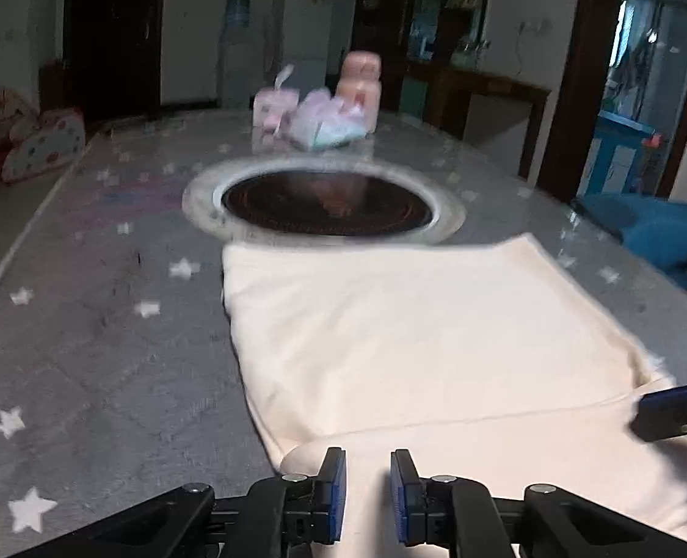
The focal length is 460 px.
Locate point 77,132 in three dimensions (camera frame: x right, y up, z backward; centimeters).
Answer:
(-193.0, 113.5, -279.2)

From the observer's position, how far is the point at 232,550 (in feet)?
0.212

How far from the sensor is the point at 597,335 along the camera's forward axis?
1.019 ft

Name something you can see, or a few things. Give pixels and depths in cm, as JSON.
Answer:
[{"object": "round black hotplate", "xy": [328, 206], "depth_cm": 50.3}, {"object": "grey star-patterned table", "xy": [90, 347], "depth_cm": 26.1}, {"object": "pink bottle", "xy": [359, 82], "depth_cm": 77.0}, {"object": "cream garment", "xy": [426, 335], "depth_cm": 28.8}, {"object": "blue sofa", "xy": [653, 224], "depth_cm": 113.2}, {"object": "tissue pack", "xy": [328, 123], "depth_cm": 68.6}]

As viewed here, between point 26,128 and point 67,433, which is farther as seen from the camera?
point 26,128

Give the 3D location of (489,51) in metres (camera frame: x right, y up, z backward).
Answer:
(0.929, 1.549, -2.649)

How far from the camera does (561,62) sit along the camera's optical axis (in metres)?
2.190

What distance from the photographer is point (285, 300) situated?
30.6 centimetres

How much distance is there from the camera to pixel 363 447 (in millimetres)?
190

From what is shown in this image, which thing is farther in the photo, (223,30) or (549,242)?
(223,30)

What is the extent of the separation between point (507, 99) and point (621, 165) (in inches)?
43.22

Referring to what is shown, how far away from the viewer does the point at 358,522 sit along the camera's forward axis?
0.508 ft

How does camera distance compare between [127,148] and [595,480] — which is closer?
[595,480]

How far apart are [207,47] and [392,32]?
187.7cm

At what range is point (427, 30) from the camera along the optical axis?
12.917 ft

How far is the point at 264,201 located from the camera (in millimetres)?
502

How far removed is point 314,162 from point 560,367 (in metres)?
0.478

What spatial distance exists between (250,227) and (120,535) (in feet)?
1.250
